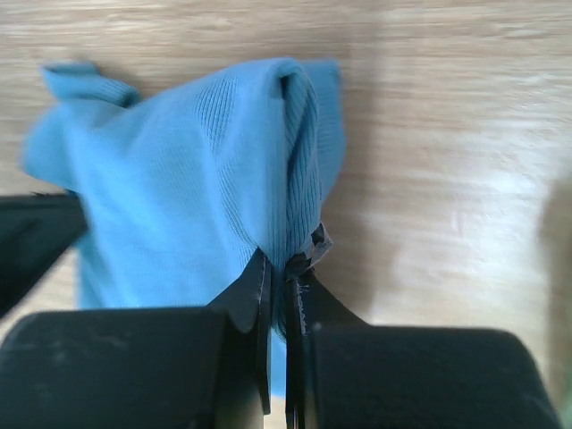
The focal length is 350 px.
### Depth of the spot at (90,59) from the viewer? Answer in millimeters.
190 millimeters.

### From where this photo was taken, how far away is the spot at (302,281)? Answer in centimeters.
10.3 centimeters.

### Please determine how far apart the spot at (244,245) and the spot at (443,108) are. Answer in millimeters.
99 millimeters.

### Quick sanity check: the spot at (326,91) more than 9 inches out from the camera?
No.

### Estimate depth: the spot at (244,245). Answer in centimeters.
13.1 centimeters.

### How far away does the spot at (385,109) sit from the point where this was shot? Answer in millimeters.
152 millimeters.

